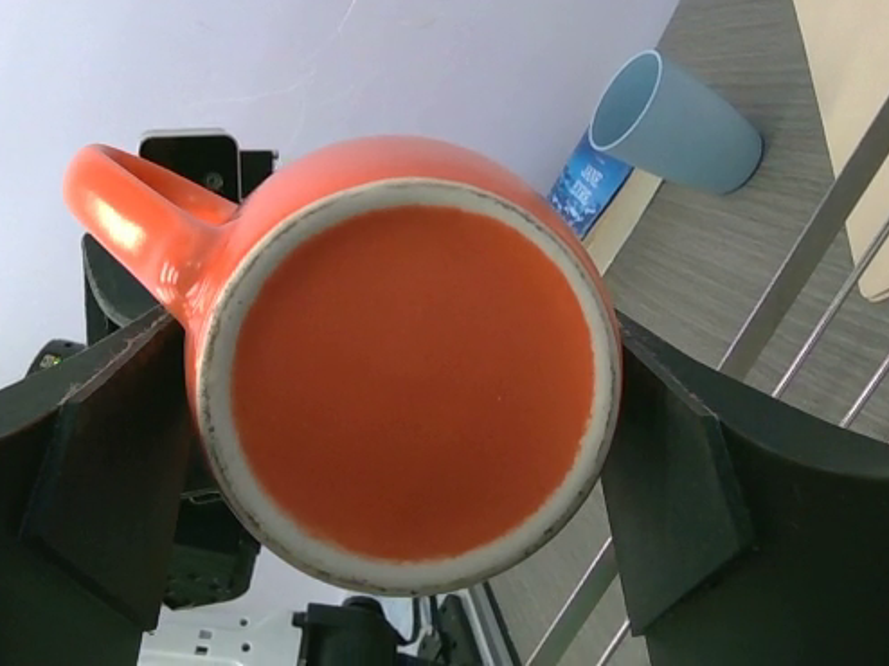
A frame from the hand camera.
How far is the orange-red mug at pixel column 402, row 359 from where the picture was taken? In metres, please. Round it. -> About 0.09 m
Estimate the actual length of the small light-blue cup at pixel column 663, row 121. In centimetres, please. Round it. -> About 12 cm
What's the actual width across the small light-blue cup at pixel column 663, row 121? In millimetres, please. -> About 68 mm
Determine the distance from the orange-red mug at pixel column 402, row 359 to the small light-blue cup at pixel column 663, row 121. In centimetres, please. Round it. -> About 42 cm
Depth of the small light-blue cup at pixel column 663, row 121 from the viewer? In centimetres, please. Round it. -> About 46 cm
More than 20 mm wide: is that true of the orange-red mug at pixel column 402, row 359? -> Yes
